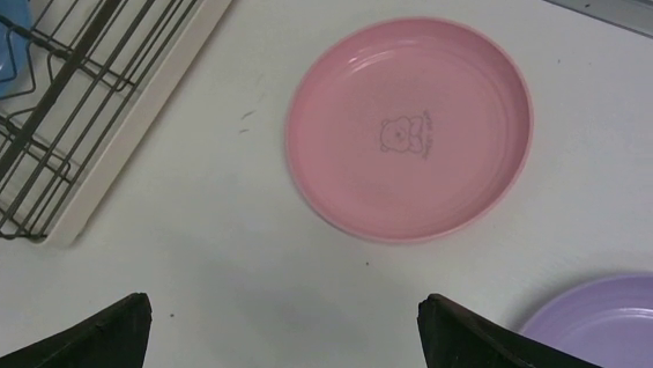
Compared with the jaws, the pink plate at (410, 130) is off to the right.
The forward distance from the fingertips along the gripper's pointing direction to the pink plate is 25 cm.
